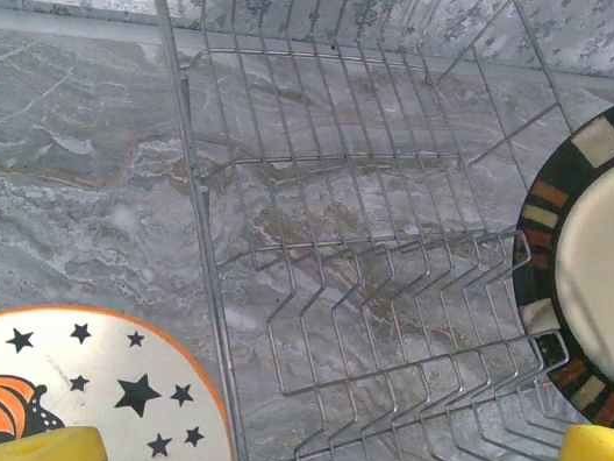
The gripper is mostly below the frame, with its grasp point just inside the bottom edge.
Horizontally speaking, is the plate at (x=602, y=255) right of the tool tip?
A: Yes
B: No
A

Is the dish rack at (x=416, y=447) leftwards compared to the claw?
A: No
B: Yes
A

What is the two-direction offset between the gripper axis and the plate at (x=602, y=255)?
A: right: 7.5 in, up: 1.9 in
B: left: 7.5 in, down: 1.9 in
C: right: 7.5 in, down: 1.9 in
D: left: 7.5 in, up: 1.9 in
C

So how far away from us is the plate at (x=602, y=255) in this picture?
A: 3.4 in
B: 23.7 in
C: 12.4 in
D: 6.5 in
C

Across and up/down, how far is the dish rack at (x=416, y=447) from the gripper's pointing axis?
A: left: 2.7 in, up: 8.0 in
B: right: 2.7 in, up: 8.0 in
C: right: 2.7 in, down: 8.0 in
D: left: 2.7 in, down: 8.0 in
C

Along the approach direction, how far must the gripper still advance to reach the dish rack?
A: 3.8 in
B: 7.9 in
B

